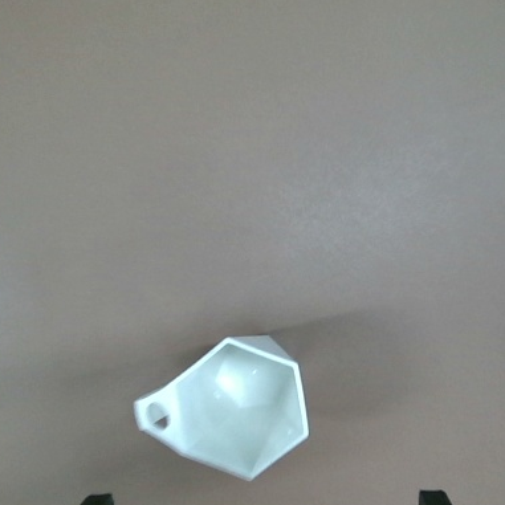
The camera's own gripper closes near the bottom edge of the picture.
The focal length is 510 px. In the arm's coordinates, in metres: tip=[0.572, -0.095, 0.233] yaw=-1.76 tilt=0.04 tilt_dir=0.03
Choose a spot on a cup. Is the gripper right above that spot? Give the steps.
Cup: at (233, 407)
Spot straight below the gripper: (287, 371)
Gap right in the picture ≈ -0.040 m
Gap up in the picture ≈ -0.025 m
Picture right, in the arm's axes = (cos(yaw), sin(yaw)) = (cos(-1.76), sin(-1.76)) = (-0.188, -0.982)
Picture up, in the arm's axes = (-sin(yaw), cos(yaw)) = (0.982, -0.188)
Move = gap right × picture right + gap up × picture up = -0.040 × (-0.188, -0.982) + (-0.025) × (0.982, -0.188) = (-0.017, 0.044) m
New position = tip + move = (0.572, -0.095) + (-0.017, 0.044) = (0.555, -0.051) m
Distance to move = √((-0.017)² + 0.044²) = 0.047 m
Lined up (within 0.02 m)? 0.047 ≥ 0.02, so no
